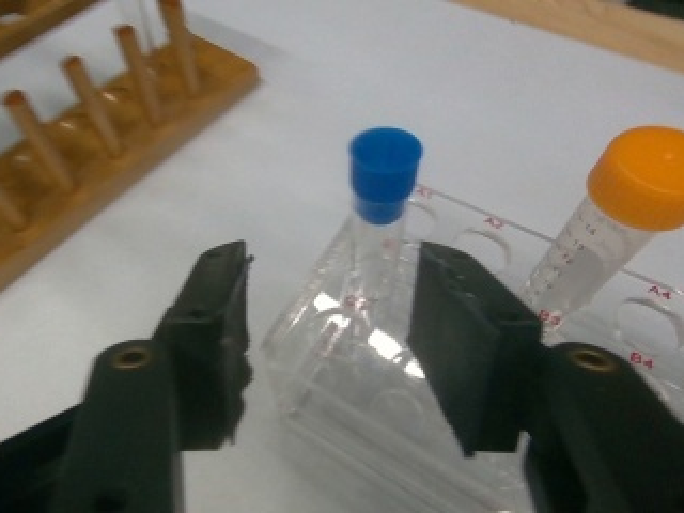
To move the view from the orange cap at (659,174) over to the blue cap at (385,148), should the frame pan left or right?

left

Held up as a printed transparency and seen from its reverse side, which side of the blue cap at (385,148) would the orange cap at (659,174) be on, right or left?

left

